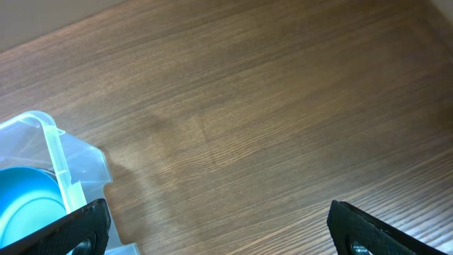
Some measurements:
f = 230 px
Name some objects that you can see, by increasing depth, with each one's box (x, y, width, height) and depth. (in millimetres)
clear plastic bin: [0, 111, 139, 144], 295 mm
blue bowl: [0, 166, 67, 82], 338 mm

